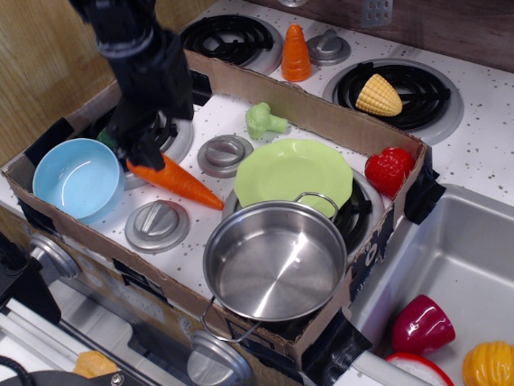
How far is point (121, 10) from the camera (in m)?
0.34
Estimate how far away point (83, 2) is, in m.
0.34
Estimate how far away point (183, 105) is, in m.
0.46
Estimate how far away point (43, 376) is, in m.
0.28
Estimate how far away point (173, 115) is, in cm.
47.3
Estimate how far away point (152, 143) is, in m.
0.41
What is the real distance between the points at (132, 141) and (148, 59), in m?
0.07
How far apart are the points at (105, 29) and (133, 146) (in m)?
0.09
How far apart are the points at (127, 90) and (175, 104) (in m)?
0.04
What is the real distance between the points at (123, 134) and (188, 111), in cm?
8.1
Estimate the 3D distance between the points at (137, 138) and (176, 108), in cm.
7.7
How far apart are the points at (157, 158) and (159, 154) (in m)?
0.003
